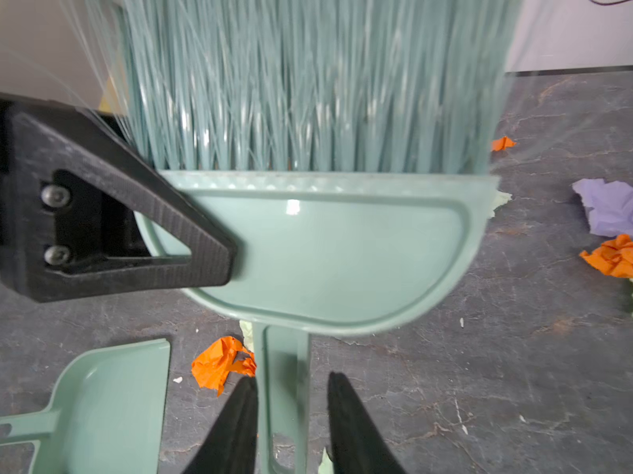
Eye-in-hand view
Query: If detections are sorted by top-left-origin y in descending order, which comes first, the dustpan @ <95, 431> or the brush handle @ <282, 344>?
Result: The dustpan.
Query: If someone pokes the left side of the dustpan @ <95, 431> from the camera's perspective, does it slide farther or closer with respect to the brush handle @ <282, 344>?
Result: Closer.
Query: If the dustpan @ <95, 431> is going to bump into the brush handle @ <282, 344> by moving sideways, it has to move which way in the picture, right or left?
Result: Right.
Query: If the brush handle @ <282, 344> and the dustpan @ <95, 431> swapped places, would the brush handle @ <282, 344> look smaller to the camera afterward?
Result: Yes.
